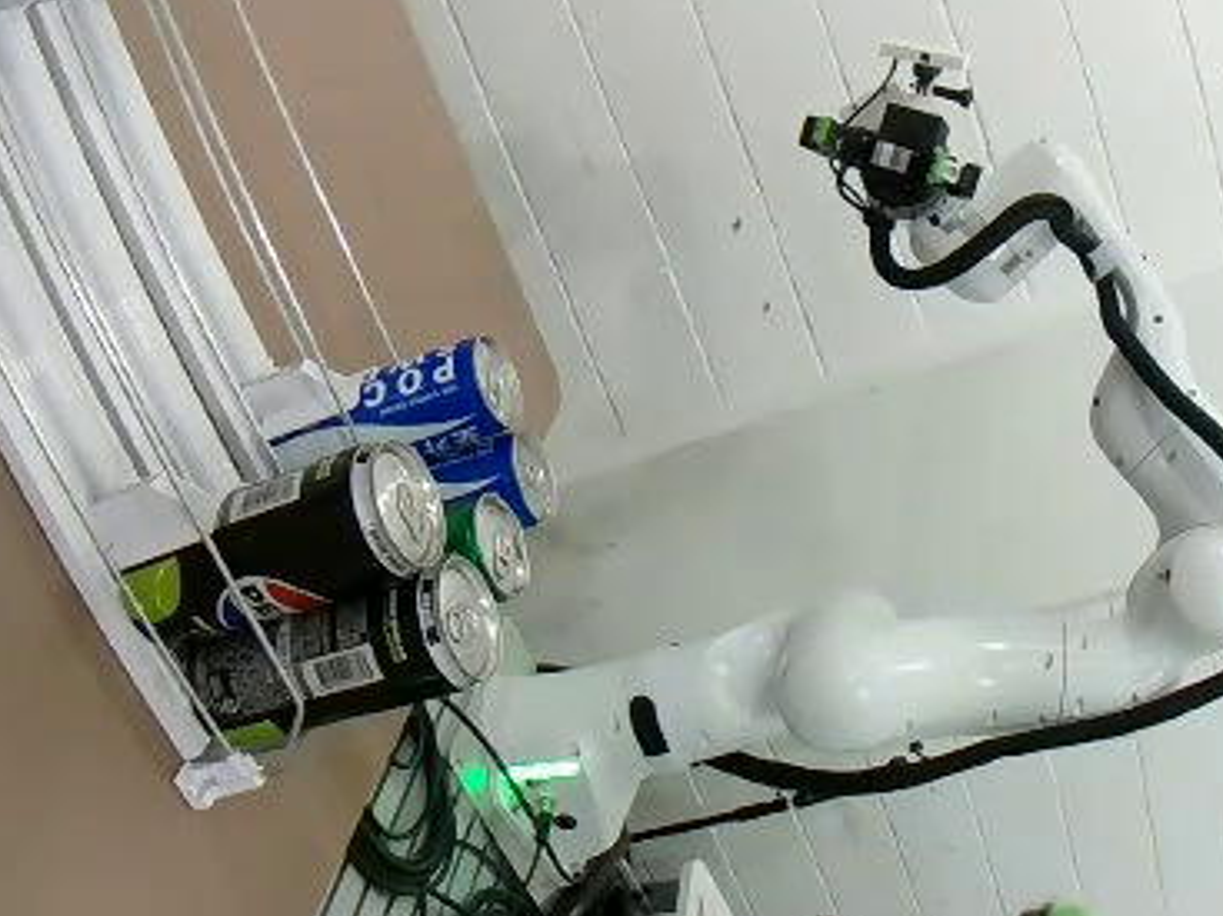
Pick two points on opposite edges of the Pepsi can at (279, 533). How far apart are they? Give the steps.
Actual size: about 5.4 cm
Edges: (262, 483), (307, 612)
Size in the image = sqrt((307 - 262)^2 + (612 - 483)^2) = 137 px
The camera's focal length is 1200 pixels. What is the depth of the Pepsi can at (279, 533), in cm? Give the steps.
Distance from the camera = focal length * actual size / size in the image = 1200 * 5.4 / 137 = 47.3 cm
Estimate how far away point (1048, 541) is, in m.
2.120
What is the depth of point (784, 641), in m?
1.044
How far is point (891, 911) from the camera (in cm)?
260.0
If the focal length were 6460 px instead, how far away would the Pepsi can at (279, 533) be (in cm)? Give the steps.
Distance from the camera = focal length * actual size / size in the image = 6460 * 5.4 / 137 = 254.6 cm
